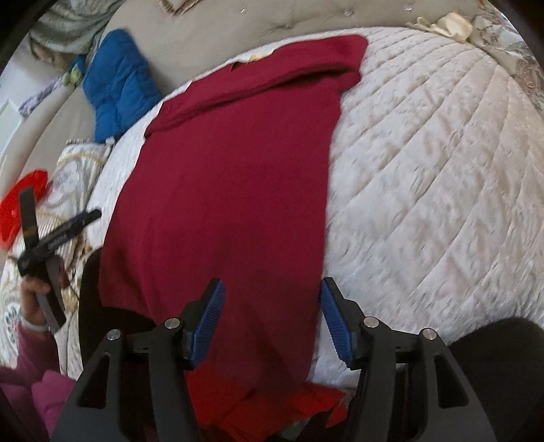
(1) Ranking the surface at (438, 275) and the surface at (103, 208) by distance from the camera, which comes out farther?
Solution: the surface at (103, 208)
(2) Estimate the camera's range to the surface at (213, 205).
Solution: Roughly 17.1 centimetres from the viewpoint.
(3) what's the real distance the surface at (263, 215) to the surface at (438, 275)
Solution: It's about 12.0 centimetres.
